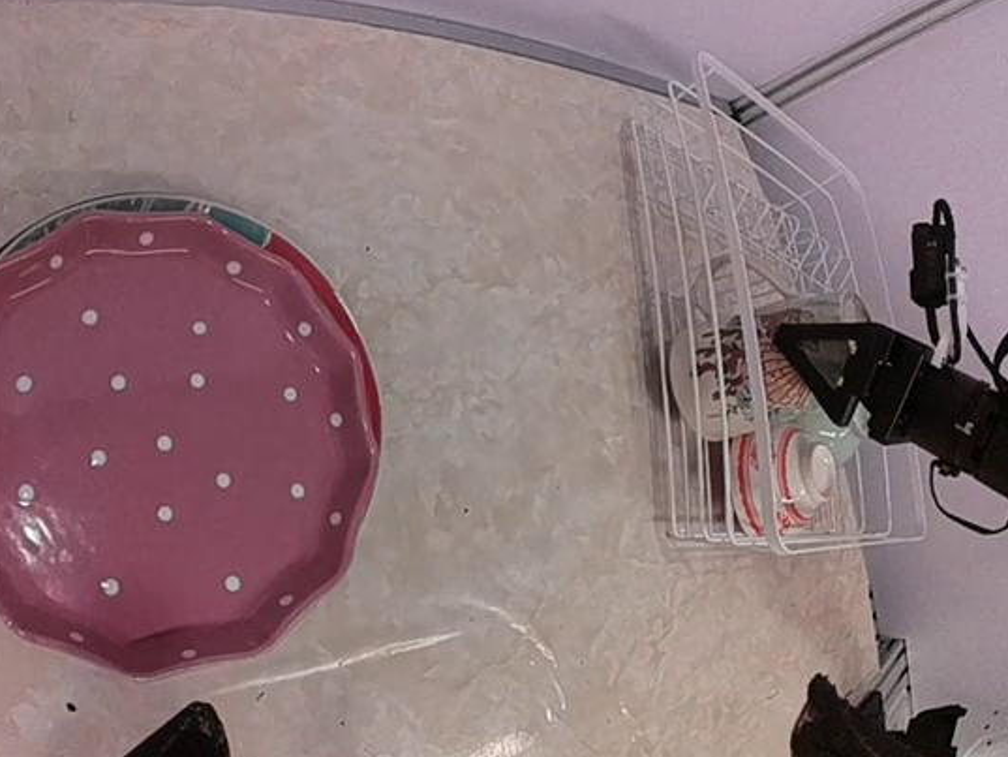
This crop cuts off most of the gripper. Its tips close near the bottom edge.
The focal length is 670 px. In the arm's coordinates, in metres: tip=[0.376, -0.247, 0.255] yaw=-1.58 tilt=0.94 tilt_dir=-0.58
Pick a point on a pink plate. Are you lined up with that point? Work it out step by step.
Pink plate: pixel (154, 449)
Going straight down, the gripper lands at: (234, 654)
Error right in the picture: about -0.035 m
Error up in the picture: about 0.081 m
Picture right, in the arm's axes = (cos(yaw), sin(yaw)) = (cos(-1.58), sin(-1.58)) = (-0.009, -1.000)
Picture up, in the arm's axes = (-sin(yaw), cos(yaw)) = (1.000, -0.009)
Move = error right * picture right + error up * picture up = -0.035 * (-0.009, -1.000) + 0.081 * (1.000, -0.009) = (0.081, 0.034) m
New position = tip + move = (0.376, -0.247) + (0.081, 0.034) = (0.457, -0.213) m
Length of the move = sqrt(0.081^2 + 0.034^2) = 0.088 m
Lined up (within 0.02 m)? 0.088 >= 0.02, so no
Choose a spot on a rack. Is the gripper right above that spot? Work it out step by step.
Rack: pixel (731, 231)
Going straight down, the gripper lands at: (234, 654)
Error right in the picture: about 0.296 m
Error up in the picture: about 0.264 m
Picture right, in the arm's axes = (cos(yaw), sin(yaw)) = (cos(-1.58), sin(-1.58)) = (-0.009, -1.000)
Picture up, in the arm's axes = (-sin(yaw), cos(yaw)) = (1.000, -0.009)
Move = error right * picture right + error up * picture up = 0.296 * (-0.009, -1.000) + 0.264 * (1.000, -0.009) = (0.261, -0.298) m
New position = tip + move = (0.376, -0.247) + (0.261, -0.298) = (0.637, -0.545) m
Length of the move = sqrt(0.261^2 + (-0.298)^2) = 0.396 m
Lined up (within 0.02 m)? 0.396 >= 0.02, so no
